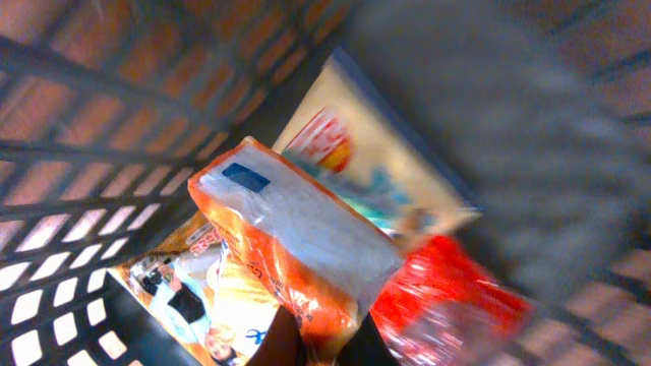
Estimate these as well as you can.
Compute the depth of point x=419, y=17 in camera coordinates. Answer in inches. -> 8.4 inches
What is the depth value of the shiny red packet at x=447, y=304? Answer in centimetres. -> 18.3 centimetres
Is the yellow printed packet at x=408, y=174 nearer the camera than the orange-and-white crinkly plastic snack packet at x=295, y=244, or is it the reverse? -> the orange-and-white crinkly plastic snack packet
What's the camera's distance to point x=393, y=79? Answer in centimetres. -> 22.1 centimetres
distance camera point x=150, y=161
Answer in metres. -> 0.180 metres
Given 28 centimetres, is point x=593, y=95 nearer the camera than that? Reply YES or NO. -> YES
